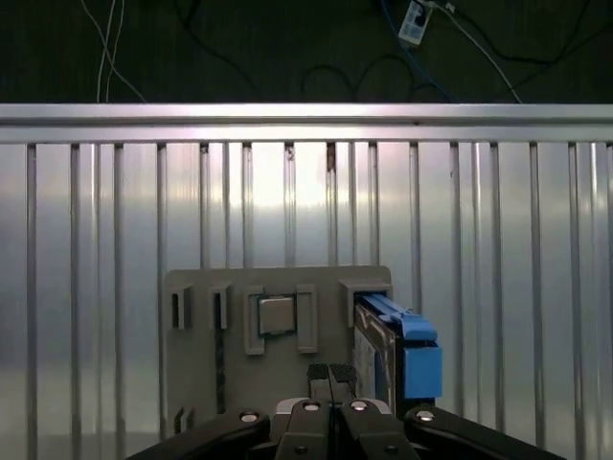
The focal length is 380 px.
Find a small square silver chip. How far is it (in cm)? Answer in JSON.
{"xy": [277, 315], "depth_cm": 33.9}
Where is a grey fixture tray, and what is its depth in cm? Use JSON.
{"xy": [192, 351], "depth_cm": 34.4}
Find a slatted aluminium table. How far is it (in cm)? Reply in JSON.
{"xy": [96, 241], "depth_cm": 35.2}
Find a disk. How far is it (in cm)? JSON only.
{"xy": [395, 347], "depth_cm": 20.4}
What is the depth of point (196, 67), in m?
1.188
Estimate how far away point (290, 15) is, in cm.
119.8
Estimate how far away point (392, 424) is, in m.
0.104
